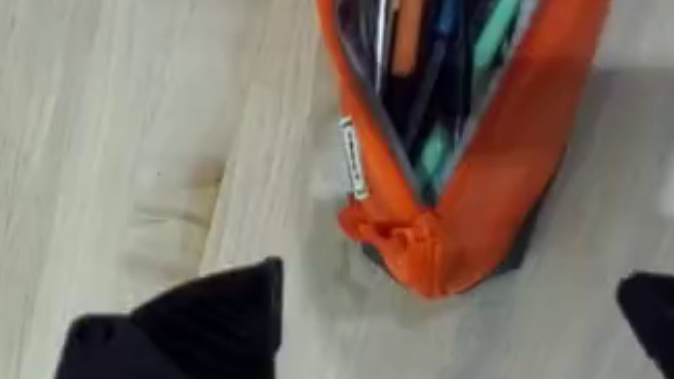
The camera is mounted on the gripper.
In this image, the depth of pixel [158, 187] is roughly 405 mm.
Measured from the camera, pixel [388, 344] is 384 mm away.
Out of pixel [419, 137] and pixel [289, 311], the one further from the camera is pixel [289, 311].
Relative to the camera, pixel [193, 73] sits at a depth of 400 mm.
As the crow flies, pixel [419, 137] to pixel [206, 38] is 132 mm.
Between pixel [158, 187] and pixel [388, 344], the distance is 149 mm.
